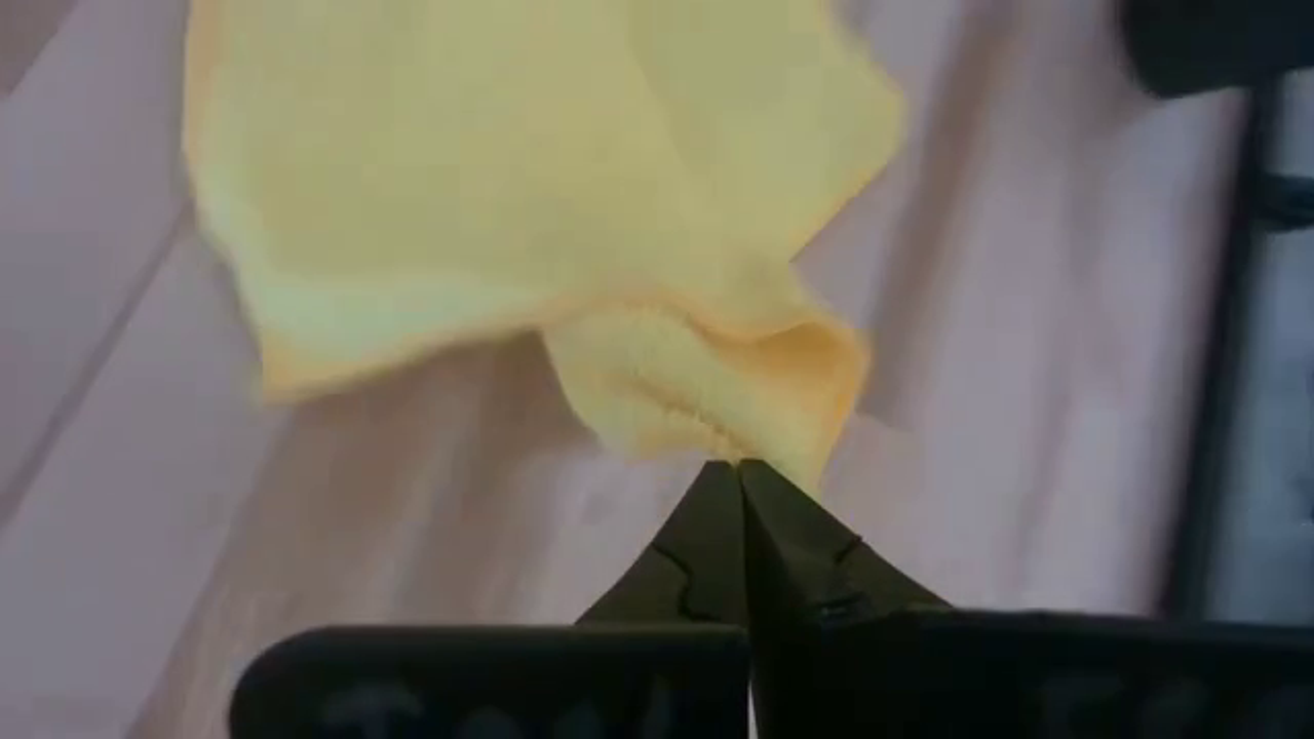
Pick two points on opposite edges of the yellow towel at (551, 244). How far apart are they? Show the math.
Real size: about 19.2 cm
Edge pixels: (216, 244), (803, 244)
Size in the image = 803 - 216 = 587 px
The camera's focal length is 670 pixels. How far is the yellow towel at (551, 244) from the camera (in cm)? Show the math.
Distance from the camera = focal length * real size / size in the image = 670 * 19.2 / 587 = 21.9 cm
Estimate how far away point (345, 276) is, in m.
0.186
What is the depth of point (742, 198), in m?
0.247
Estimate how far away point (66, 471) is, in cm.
16.0
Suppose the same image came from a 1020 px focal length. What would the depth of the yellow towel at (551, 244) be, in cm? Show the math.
Distance from the camera = focal length * real size / size in the image = 1020 * 19.2 / 587 = 33.4 cm
